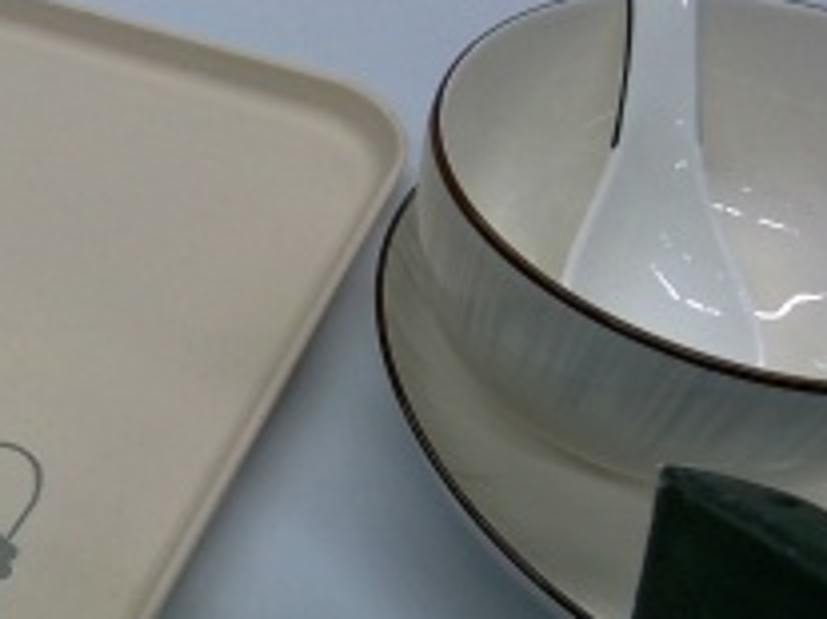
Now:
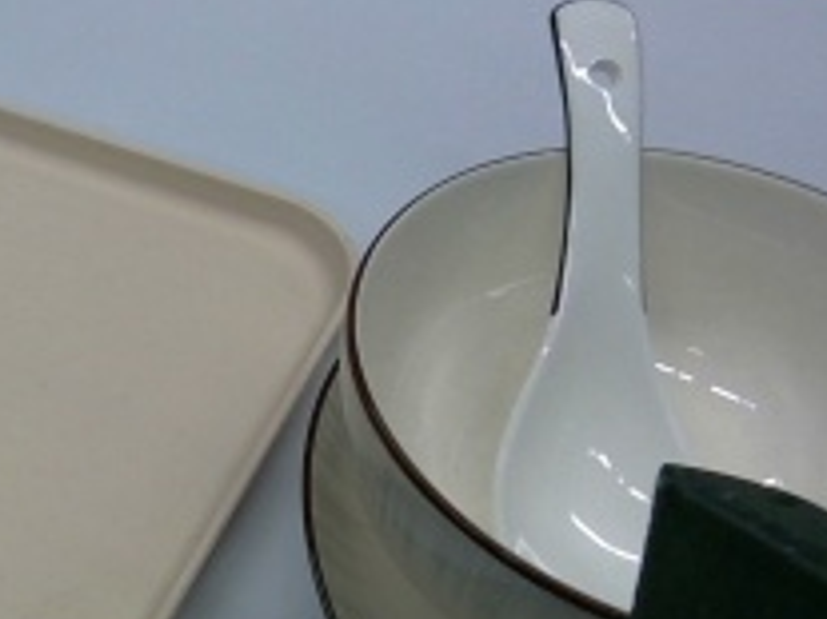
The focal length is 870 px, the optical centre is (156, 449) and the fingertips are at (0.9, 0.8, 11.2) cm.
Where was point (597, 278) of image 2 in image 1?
[654, 120]
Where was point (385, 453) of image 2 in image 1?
[480, 240]
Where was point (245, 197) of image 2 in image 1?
[290, 81]
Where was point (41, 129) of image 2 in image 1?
[84, 20]
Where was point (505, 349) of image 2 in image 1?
[567, 183]
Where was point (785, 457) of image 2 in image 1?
out of view
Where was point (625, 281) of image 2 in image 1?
[680, 124]
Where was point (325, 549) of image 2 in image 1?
[404, 375]
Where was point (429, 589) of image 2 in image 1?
[512, 386]
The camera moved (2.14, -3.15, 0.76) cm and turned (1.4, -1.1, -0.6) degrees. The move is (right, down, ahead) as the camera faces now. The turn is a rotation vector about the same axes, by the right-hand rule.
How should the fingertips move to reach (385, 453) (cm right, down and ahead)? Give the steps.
Same point in image 1: (480, 240)
Lens distortion: small
Corrected for the turn = (480, 240) rotated by (-1.4, 1.1, 0.6) degrees = (499, 264)
Shift in y = 264 - 453 = -189 px
Pixels from centre = 264 - 449 = -185 px
Depth = (focal length * move down - pixels from centre * move ahead) / shift = (870 * (-3.15) - (-185) * 0.76) / (-189) = (-2740.5 - (-140.6)) / (-189) = -2599.9 / (-189) = 13.8 cm
Right of the camera = (x - centre x) * depth / focal length = (385 - 156) * 13.8 / 870 = 3.6 cm
Down from the camera = (y - centre y) * depth / focal length = (453 - 449) * 13.8 / 870 = 0.1 cm
Offset = (right, down, depth) - fingertips = (3.6, 0.1, 13.8) - (0.9, 0.8, 11.2) = (2.7, -0.7, 2.6) cm
If I closed now, would that point be between the fingertips? no
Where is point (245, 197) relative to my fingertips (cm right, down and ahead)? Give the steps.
Same point in image 1: (290, 81)
Lens distortion: small
Corrected for the turn = (290, 81) rotated by (-1.4, 1.1, 0.6) degrees = (309, 106)
Shift in y = 106 - 197 = -91 px
Pixels from centre = 106 - 449 = -343 px
Depth = (focal length * move down - pixels from centre * move ahead) / shift = (870 * (-3.15) - (-343) * 0.76) / (-91) = (-2740.5 - (-260.68)) / (-91) = -2479.82 / (-91) = 27.3 cm
Right of the camera = (x - centre x) * depth / focal length = (245 - 156) * 27.3 / 870 = 2.8 cm
Down from the camera = (y - centre y) * depth / focal length = (197 - 449) * 27.3 / 870 = -7.9 cm
Offset = (right, down, depth) - fingertips = (2.8, -7.9, 27.3) - (0.9, 0.8, 11.2) = (1.9, -8.7, 16.1) cm
If I closed now, would that point be between the fingertips? no
